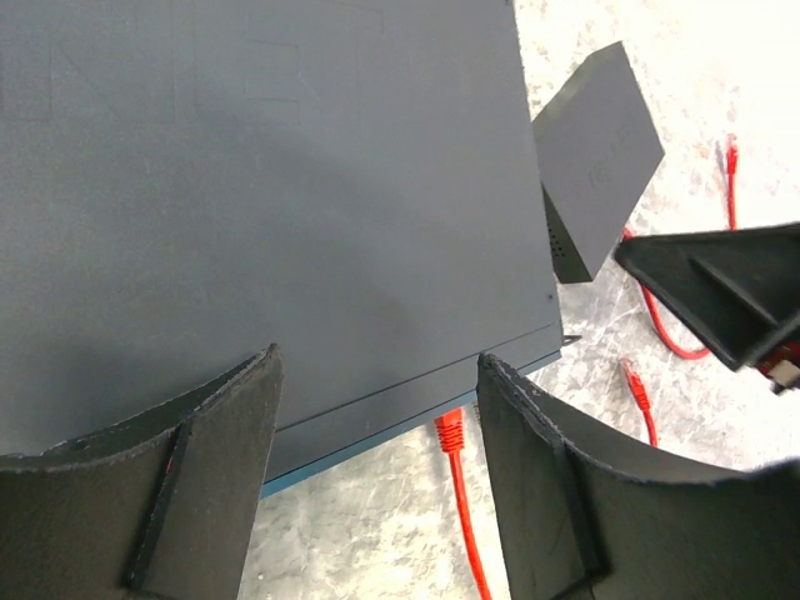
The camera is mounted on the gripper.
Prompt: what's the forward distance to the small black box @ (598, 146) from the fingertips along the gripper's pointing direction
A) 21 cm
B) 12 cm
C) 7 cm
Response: A)

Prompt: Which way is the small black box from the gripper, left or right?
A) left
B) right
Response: B)

